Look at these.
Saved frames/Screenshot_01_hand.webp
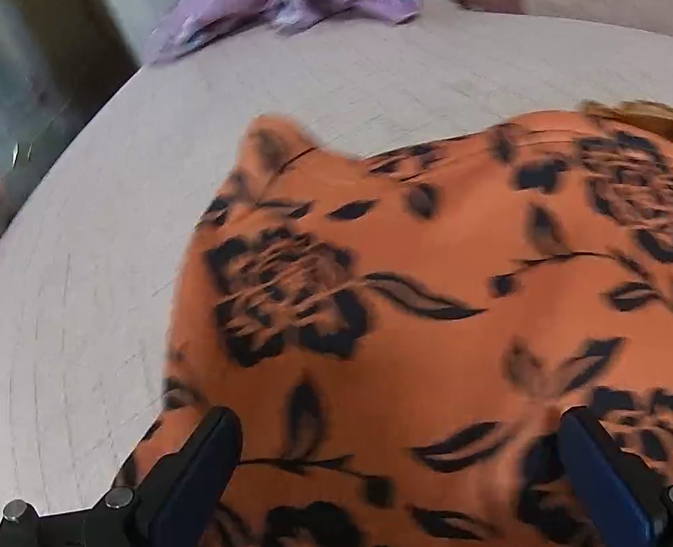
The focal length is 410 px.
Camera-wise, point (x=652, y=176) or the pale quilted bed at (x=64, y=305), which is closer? point (x=652, y=176)
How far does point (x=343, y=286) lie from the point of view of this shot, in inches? approx. 6.7 inches
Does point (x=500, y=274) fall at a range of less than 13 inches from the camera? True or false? true
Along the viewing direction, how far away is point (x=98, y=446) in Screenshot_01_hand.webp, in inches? approx. 7.3 inches
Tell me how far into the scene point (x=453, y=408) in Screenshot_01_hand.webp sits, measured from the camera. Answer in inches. approx. 5.1 inches
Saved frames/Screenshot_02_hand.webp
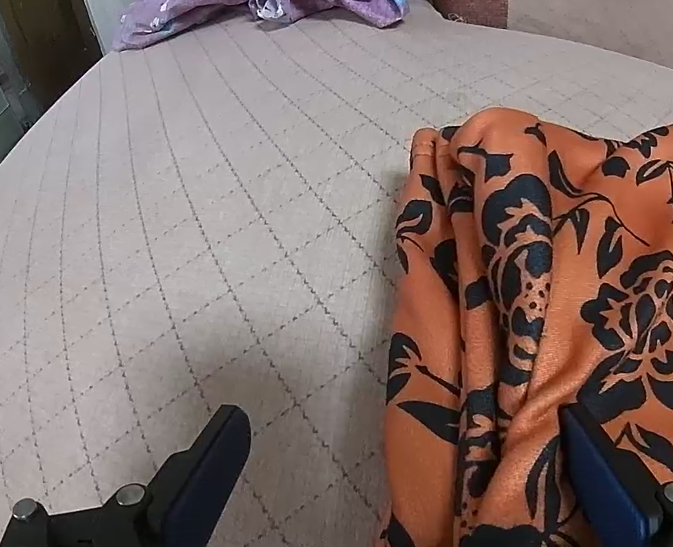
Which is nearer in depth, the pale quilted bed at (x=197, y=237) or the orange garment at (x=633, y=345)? the orange garment
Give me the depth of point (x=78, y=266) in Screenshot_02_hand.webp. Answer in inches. approx. 9.3 inches
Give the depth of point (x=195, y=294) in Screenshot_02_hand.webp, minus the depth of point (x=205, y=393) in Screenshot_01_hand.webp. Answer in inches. 2.4 inches
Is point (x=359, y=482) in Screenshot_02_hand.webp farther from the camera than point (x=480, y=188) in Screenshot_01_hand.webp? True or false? false
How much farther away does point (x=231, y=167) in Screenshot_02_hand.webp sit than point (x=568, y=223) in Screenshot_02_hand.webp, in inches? approx. 6.1 inches
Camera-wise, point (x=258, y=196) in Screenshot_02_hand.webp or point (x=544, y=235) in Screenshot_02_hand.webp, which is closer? point (x=544, y=235) in Screenshot_02_hand.webp
